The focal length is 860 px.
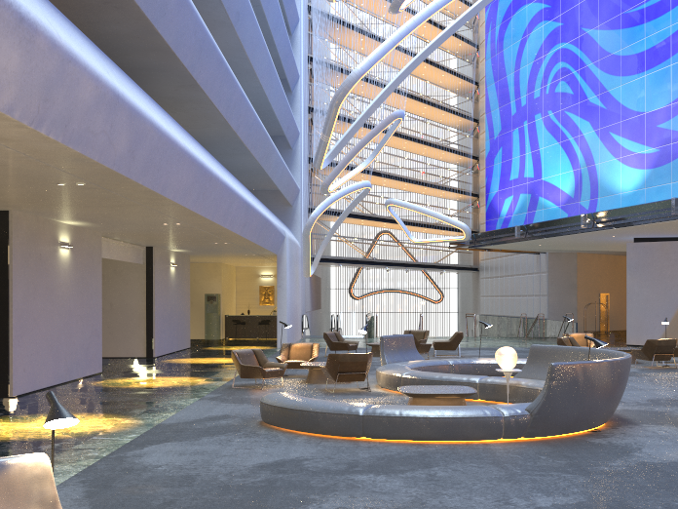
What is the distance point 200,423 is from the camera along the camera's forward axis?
40.5ft

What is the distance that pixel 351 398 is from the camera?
15.5 meters

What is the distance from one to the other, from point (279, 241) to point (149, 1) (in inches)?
722

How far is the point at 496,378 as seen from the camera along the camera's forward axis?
48.4ft

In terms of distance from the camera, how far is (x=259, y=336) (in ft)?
128

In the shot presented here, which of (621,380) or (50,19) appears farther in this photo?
(621,380)

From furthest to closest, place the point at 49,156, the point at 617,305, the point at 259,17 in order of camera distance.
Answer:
the point at 617,305 > the point at 259,17 > the point at 49,156

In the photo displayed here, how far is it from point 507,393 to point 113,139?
7.67 metres

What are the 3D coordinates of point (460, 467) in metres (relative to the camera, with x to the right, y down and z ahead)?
(1.29, 2.26, 9.04)

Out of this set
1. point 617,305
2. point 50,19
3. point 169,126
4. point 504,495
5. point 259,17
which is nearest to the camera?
point 504,495

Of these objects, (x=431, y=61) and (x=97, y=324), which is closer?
(x=97, y=324)

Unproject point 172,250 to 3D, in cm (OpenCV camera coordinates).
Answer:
(-556, -14, 2899)

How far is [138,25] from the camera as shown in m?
15.8

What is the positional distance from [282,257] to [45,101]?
23.6 m

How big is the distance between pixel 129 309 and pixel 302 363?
9719 mm

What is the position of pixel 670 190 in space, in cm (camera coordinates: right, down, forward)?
(1076, -206, 2810)

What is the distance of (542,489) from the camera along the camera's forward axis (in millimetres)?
7994

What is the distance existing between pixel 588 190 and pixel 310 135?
16710 millimetres

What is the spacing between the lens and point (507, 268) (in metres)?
53.2

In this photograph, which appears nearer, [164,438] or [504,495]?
[504,495]

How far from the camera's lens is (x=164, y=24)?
13875 millimetres

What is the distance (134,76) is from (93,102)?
10.2 meters

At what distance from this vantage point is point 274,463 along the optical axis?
30.5 feet
